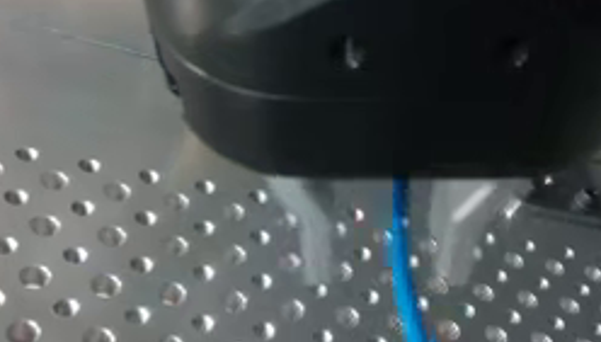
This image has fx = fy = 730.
the spot at (357, 311) to the spot at (580, 202) straight line (centimetres): 14.4
measured depth of the spot at (357, 311) (centimetres): 25.0
camera depth of the spot at (350, 236) (centimetres): 27.6
the spot at (580, 202) depth (centimetres): 33.7
camera range to the spot at (146, 57) (centimetres): 31.1
estimated depth of the spot at (90, 149) (centimetres): 26.4
the spot at (563, 231) camera depth (centimetres): 32.2
